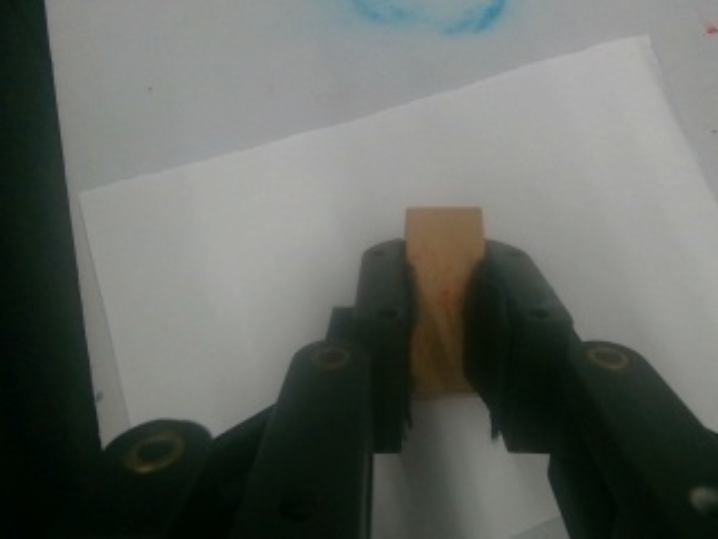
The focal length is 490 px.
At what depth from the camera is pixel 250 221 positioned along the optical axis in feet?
0.39

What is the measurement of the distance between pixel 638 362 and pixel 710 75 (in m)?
0.11

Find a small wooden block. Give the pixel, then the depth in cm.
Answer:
[445,241], 9.2 cm

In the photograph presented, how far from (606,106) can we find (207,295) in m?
0.11

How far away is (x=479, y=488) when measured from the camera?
0.10 m

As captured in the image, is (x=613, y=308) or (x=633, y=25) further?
(x=633, y=25)

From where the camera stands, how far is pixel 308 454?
56mm

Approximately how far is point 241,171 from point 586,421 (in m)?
0.10

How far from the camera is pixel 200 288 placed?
11.6 cm

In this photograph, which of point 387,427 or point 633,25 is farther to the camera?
point 633,25

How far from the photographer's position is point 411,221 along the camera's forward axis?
3.68 inches

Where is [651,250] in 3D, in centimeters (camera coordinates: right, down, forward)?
(7.2, -0.5, 11.4)

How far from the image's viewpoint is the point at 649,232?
11.5cm

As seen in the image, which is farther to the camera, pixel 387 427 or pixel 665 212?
pixel 665 212

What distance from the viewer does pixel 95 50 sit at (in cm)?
13.6

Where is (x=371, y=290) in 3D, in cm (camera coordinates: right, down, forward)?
(0.2, 0.4, 8.4)

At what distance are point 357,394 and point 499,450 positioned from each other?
5.2cm

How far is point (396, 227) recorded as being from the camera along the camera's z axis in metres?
0.12
